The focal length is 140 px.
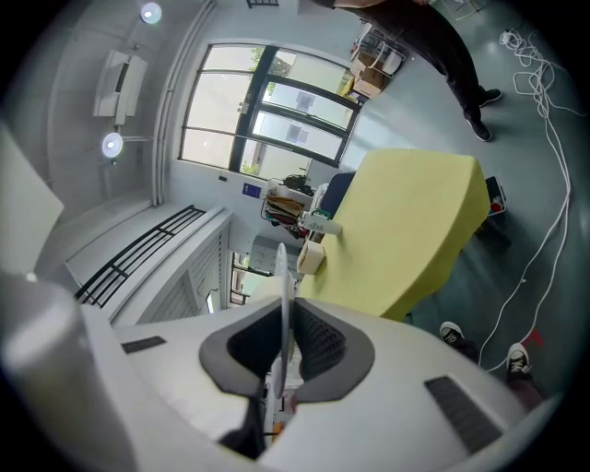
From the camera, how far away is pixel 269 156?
10.774ft

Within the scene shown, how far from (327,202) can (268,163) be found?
3.01 m

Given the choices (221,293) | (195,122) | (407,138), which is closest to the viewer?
(407,138)

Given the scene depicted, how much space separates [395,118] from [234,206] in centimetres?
386.4

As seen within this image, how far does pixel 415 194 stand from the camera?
33.5 centimetres

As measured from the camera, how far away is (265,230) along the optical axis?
154.14 inches

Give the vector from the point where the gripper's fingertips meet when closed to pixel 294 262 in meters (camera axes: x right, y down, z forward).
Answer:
(0.036, 0.773, 3.728)

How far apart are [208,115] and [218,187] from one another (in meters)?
2.03

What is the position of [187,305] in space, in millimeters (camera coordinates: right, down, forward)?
(-2471, 1705, 2580)

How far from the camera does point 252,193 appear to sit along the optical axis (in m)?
3.42

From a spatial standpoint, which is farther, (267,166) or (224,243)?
(224,243)

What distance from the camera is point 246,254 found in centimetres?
434.7

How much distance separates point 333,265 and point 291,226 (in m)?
2.56

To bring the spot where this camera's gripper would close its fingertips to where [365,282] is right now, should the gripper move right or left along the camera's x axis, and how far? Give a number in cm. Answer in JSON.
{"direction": "right", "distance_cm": 26.9}

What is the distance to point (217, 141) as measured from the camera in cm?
306.2

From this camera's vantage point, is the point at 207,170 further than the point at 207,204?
No

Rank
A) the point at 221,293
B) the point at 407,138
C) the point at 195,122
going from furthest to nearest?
the point at 221,293
the point at 195,122
the point at 407,138

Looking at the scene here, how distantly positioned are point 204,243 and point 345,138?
13.123 feet

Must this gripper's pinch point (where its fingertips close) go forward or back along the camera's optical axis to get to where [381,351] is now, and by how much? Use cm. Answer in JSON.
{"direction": "back", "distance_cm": 3.7}

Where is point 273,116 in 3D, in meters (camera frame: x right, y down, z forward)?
(-0.489, -2.824, 2.802)

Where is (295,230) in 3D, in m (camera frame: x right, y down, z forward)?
(0.047, -0.042, 3.319)

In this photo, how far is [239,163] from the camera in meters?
3.33

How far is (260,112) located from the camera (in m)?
2.74

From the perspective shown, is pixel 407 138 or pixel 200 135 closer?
pixel 407 138

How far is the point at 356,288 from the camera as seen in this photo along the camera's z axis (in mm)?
500

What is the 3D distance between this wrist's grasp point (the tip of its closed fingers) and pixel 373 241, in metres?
0.49

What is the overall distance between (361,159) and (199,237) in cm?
338.9
